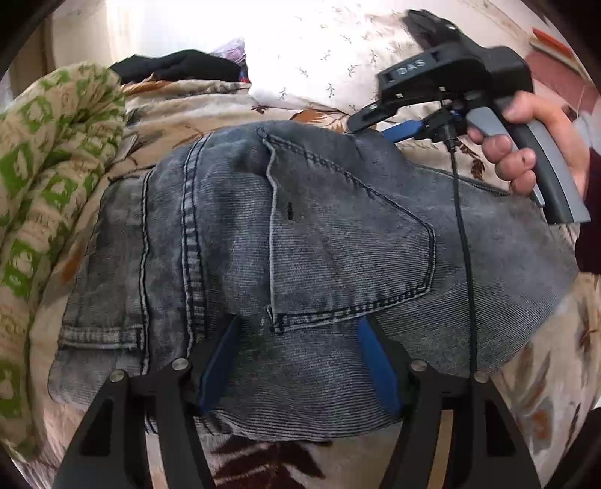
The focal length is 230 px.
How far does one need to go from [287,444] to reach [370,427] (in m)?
0.041

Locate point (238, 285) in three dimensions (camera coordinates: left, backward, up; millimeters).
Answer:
(30, -116, -14)

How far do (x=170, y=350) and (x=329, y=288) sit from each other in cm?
8.7

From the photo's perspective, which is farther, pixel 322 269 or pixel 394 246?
pixel 394 246

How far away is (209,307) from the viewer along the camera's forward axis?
10.8cm

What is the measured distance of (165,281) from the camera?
109mm

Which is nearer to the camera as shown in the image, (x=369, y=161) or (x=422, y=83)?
(x=422, y=83)

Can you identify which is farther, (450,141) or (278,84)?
(278,84)

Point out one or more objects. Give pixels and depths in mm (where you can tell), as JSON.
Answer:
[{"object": "blanket", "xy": [180, 112], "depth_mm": 280}, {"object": "pants", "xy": [300, 233], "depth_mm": 128}, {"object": "rolled green-and-cream quilt", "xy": [49, 196]}]

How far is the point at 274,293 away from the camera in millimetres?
114

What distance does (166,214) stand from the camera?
12.3 centimetres

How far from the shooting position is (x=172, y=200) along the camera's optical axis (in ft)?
0.364

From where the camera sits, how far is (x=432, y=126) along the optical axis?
18.1 cm

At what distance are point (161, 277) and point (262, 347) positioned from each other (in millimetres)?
65

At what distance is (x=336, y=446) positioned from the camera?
8.4 centimetres

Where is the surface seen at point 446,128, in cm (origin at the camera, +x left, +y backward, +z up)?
(-15.5, -17.4, 13.6)

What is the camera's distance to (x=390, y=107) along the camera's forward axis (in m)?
0.158
